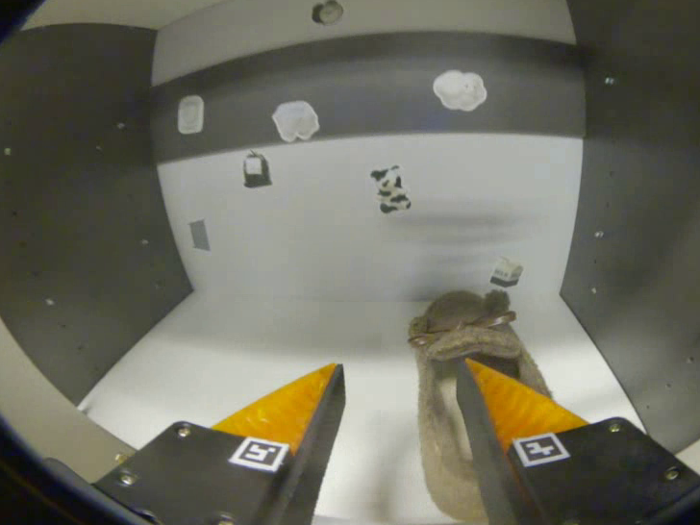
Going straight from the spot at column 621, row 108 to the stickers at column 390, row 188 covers 9.1 inches.
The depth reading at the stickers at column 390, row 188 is 11.4 inches.
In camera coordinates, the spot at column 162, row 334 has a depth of 12.8 inches.
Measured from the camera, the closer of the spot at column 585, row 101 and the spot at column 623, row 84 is the spot at column 623, row 84.
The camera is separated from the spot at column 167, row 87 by 10.4 inches.
